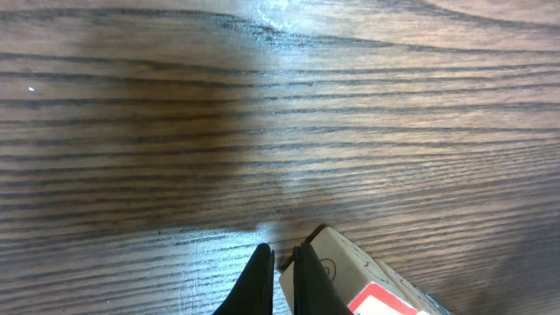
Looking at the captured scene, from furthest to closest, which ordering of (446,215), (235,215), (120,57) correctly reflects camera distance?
(446,215), (235,215), (120,57)

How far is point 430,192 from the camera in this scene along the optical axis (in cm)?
12.0

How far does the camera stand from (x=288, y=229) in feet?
0.36

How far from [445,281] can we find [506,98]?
89 millimetres

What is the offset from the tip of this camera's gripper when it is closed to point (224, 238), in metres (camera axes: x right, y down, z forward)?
(-0.020, -0.004, 0.010)

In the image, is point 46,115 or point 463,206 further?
point 463,206

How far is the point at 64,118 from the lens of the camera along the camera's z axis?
0.08 meters

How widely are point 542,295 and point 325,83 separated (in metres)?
0.18

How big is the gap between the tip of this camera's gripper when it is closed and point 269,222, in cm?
1.6

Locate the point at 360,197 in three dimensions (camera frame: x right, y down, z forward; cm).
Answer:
(3.2, 1.5, 11.3)

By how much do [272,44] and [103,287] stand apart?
0.10m

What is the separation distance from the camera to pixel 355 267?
3.58 inches

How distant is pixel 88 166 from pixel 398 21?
0.11 meters

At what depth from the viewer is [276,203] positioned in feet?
0.35

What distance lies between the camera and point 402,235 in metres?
0.12

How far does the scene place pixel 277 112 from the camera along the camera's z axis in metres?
0.10

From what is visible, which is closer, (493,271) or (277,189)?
(277,189)

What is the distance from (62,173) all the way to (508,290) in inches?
8.34

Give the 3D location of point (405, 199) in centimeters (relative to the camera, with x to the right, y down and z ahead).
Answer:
(5.2, 1.7, 11.9)

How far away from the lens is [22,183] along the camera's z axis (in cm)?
8.5

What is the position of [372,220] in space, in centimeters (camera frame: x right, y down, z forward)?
(3.8, 2.6, 11.8)

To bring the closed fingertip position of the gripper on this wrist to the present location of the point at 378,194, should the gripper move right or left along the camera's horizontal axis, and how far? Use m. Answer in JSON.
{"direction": "right", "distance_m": 0.041}

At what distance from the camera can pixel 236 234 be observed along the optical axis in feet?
0.35

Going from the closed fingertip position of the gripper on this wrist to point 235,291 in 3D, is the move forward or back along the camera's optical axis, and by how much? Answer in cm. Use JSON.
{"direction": "back", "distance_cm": 3.1}

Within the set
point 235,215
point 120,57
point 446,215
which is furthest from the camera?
point 446,215

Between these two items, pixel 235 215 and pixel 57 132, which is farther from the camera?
pixel 235 215

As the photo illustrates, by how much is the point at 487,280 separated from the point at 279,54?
15.4 cm
